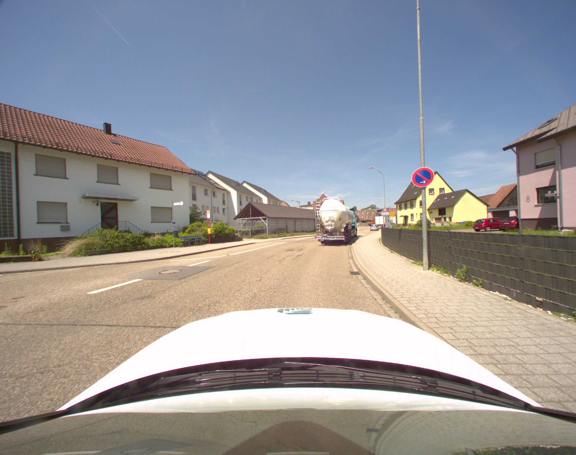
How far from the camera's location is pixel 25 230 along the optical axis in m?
12.2

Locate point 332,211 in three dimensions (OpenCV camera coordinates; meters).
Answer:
(3.15, -1.13, 16.77)

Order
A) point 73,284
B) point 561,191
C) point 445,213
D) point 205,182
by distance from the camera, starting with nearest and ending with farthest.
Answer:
point 73,284, point 561,191, point 205,182, point 445,213

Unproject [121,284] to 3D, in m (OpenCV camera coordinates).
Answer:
(-4.64, 1.58, 5.87)

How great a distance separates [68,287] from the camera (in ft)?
18.7

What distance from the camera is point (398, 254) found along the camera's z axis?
1007cm

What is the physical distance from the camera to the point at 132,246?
13.3m

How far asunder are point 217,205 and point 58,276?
3193cm

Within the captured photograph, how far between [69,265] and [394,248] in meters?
14.8

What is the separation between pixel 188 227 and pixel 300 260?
13.5 meters

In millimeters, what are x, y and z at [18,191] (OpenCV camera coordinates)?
(-15196, -1881, 11981)

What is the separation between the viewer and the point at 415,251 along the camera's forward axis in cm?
803

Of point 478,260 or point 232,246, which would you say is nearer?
point 478,260

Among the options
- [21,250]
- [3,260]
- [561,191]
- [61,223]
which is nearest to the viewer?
[3,260]

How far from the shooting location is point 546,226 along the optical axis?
17159 mm

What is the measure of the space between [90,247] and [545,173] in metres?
31.7

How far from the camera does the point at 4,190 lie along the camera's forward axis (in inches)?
464

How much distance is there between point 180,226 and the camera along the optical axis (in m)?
19.4

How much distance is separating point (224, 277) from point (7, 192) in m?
15.0

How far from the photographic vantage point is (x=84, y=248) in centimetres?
1125

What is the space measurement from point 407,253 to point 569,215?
48.0 feet

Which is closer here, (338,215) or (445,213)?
(338,215)

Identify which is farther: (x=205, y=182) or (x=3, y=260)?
(x=205, y=182)
